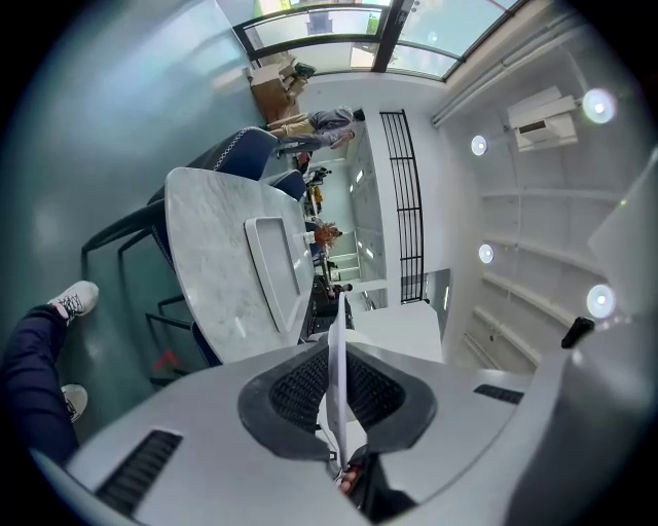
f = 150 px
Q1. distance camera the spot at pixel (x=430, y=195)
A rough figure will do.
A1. The estimated depth of the spot at pixel (x=430, y=195) from the camera is 3.8 m.

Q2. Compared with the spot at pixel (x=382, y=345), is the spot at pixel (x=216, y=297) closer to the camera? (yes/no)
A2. Yes.

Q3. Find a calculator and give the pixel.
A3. I can't find the calculator in this picture.

